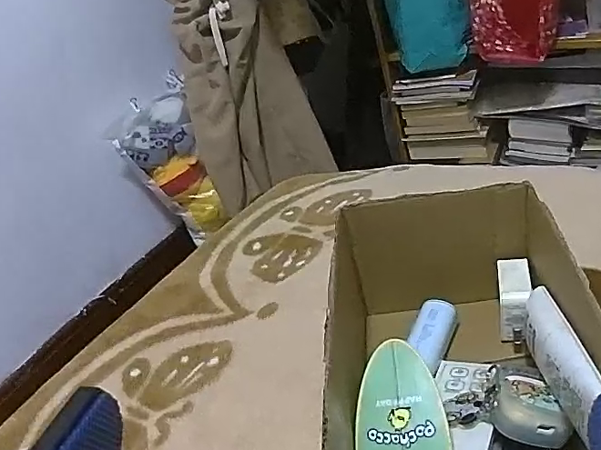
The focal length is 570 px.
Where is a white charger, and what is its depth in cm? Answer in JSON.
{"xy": [514, 283], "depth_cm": 39.2}
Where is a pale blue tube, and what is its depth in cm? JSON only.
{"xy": [432, 328], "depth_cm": 39.4}
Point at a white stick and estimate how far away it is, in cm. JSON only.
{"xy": [565, 351], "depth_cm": 28.7}
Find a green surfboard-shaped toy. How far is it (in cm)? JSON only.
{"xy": [402, 437], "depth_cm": 30.2}
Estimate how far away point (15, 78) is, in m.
1.06
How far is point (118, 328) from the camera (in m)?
0.55
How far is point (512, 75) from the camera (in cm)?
123.2
